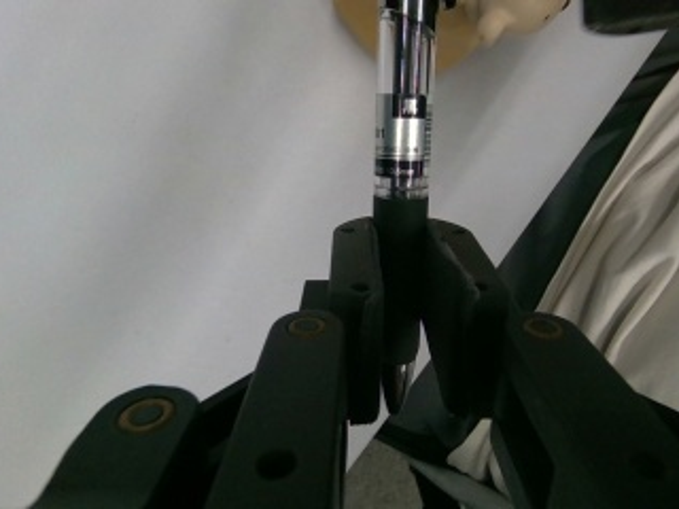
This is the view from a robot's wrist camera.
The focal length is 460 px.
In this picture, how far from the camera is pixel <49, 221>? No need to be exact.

21 cm.

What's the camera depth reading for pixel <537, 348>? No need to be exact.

7 cm.

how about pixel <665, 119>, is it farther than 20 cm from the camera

Yes.

